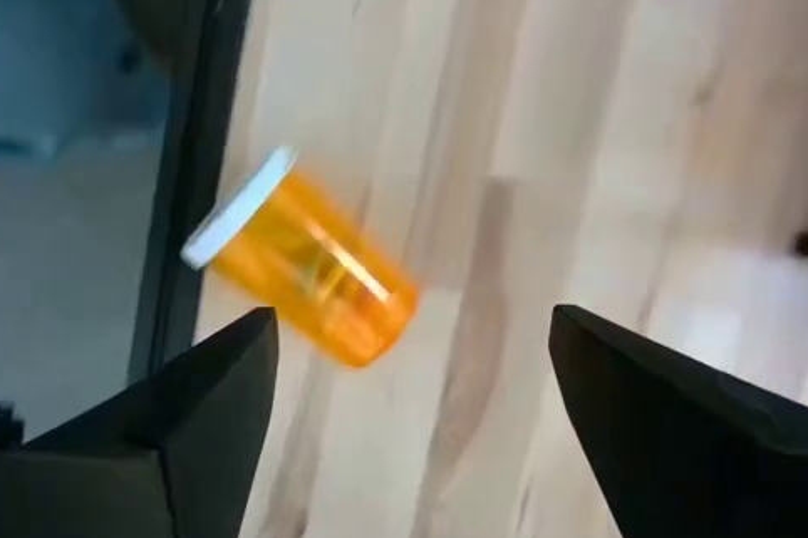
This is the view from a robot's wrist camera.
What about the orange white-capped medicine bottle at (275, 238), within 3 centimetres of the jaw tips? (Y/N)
N
